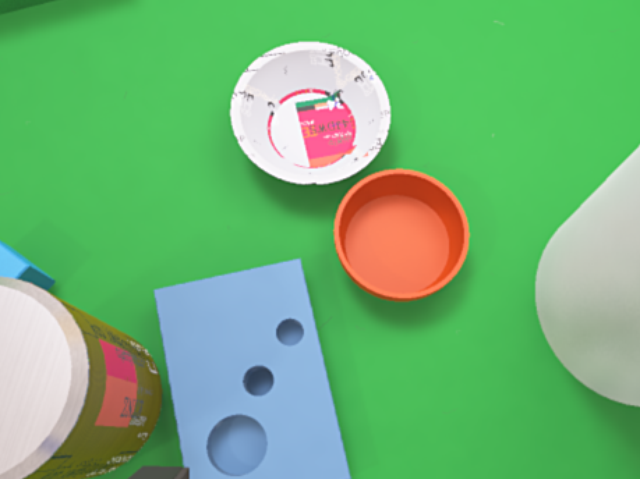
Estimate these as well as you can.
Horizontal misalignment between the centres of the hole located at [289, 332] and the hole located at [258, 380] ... 2.8 cm
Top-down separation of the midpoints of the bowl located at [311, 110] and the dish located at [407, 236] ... 8.3 cm
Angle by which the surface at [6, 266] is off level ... 0°
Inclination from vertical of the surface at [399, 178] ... 8°
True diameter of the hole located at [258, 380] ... 1.5 cm
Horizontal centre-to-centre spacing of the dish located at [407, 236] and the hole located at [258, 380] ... 10.4 cm
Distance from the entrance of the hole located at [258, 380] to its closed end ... 1.7 cm
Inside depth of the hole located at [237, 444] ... 1.2 cm
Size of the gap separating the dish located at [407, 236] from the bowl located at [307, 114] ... 0.6 cm
